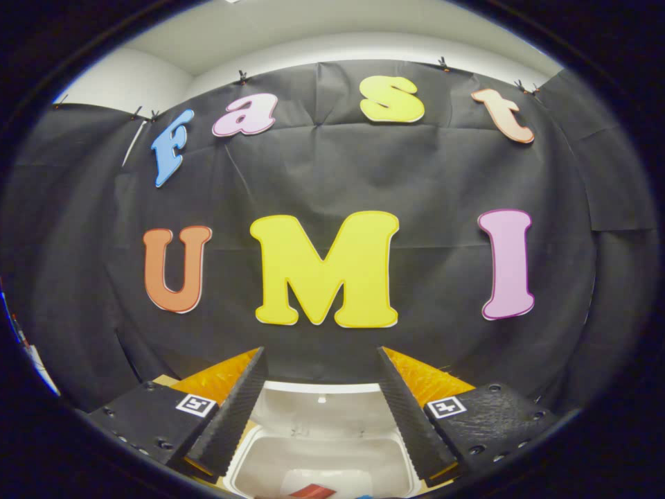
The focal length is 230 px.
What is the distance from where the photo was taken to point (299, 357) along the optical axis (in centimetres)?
51.1

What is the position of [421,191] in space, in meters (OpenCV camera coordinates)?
(0.214, -0.159, 0.486)

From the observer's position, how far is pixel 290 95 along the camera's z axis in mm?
554

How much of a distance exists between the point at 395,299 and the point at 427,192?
0.298 m

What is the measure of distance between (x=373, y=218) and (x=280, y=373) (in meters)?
0.525

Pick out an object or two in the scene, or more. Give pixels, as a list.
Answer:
- bin [324,465]

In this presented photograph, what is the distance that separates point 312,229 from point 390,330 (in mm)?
332

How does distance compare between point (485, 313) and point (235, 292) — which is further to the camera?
point (235, 292)

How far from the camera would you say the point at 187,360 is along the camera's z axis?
0.532 metres

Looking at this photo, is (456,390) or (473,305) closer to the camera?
(456,390)

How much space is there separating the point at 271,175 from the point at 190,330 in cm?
57.3

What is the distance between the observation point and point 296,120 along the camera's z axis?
1.788ft

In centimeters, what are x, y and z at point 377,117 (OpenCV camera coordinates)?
(12.8, -42.0, 50.6)

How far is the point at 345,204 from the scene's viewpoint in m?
0.511

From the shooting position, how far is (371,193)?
50.5 cm

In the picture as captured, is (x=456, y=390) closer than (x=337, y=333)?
Yes

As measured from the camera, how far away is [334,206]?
514 mm

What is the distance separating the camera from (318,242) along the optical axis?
20.25 inches
